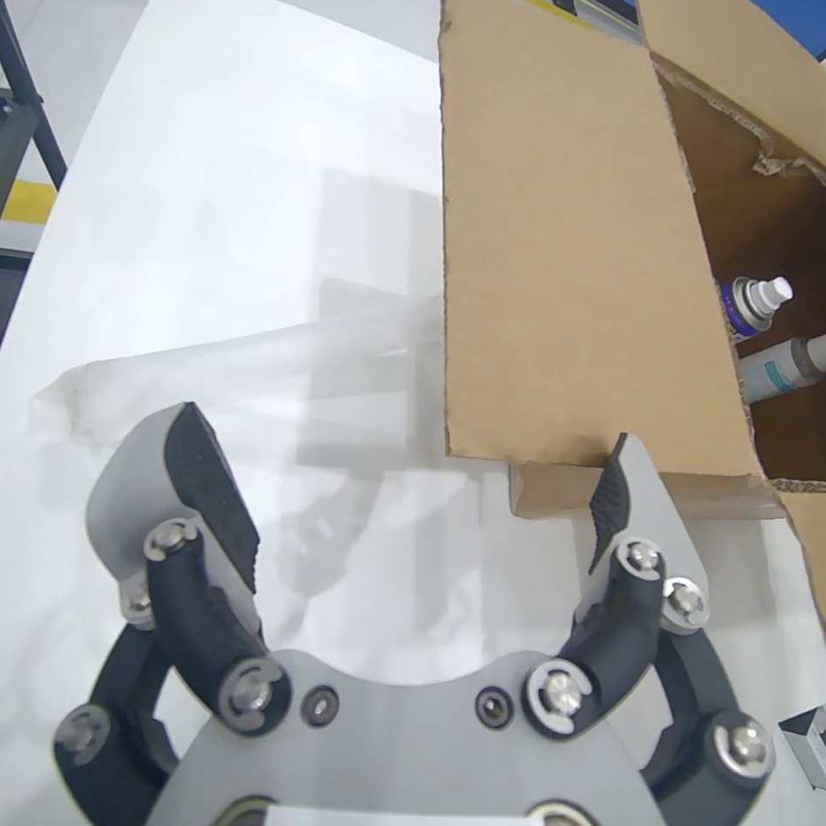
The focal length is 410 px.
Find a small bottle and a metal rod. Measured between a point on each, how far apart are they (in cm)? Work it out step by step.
Small bottle: at (788, 366), depth ~ 30.3 cm
Metal rod: at (14, 74), depth ~ 40.9 cm
Difference in the image plane ~ 80.2 cm
Depth difference = 40.9 - 30.3 = 10.6 cm
Straight-line distance = sqrt(difference in the image plane**2 + depth difference**2) = sqrt(80.2**2 + 10.6**2) = 80.9 cm
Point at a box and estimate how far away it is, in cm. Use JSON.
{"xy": [615, 178], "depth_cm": 17.0}
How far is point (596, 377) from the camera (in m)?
0.134
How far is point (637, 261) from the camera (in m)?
0.158
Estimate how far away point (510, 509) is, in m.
0.286
